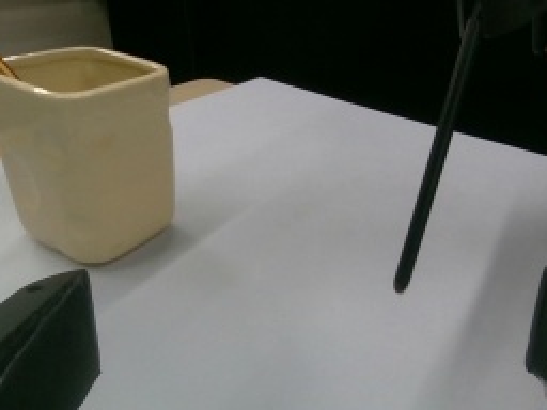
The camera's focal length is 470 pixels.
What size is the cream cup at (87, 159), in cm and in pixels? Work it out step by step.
Physical size ≈ 13.8 cm
Endpoints: (68, 47), (104, 260)
Apparent size = sqrt((104 - 68)^2 + (260 - 47)^2) = 216 px
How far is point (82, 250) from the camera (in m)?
0.28
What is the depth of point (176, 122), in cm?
50.1
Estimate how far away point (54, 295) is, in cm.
7.6
